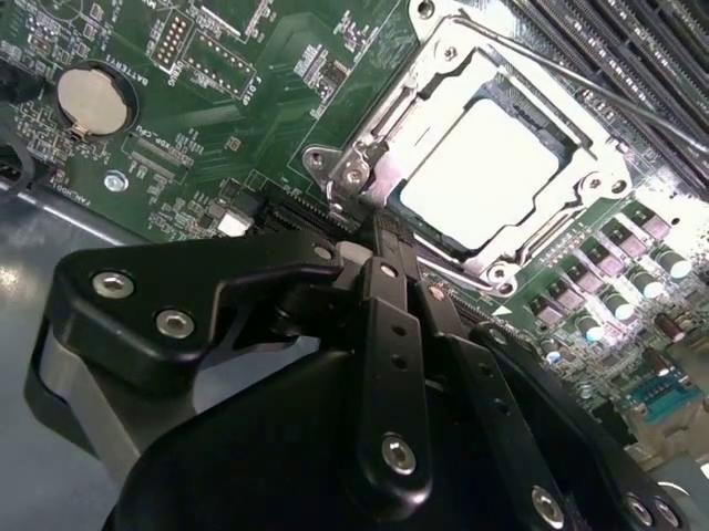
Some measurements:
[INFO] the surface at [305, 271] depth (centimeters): 10.6
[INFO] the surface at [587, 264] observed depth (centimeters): 17.9
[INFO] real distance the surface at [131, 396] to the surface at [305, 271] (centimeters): 4.8
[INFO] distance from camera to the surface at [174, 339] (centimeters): 7.0
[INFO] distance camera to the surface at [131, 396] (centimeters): 7.0
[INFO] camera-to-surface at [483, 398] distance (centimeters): 8.6
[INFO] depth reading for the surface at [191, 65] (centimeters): 13.4
